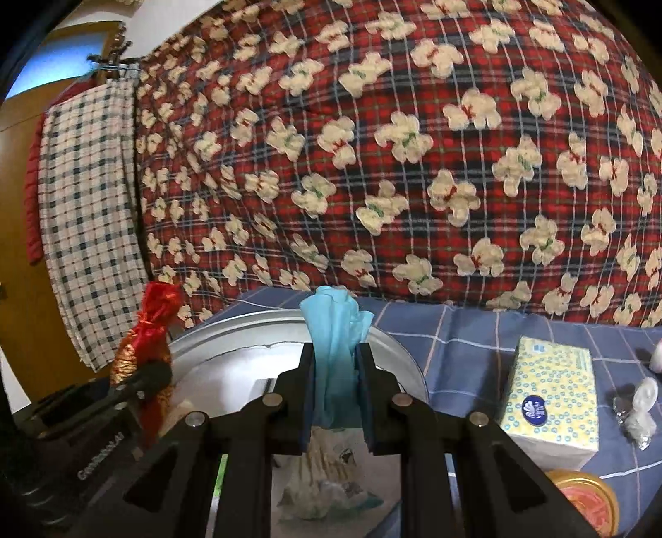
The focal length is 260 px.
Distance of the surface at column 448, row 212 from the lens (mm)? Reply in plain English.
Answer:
It's roughly 311 millimetres from the lens.
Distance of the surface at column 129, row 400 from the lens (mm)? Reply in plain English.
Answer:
It's roughly 91 millimetres from the lens.
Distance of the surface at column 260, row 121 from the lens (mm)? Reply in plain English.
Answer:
It's roughly 366 millimetres from the lens.
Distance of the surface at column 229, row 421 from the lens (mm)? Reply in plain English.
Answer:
It's roughly 70 millimetres from the lens.
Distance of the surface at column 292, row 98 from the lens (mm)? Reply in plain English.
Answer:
It's roughly 322 millimetres from the lens.
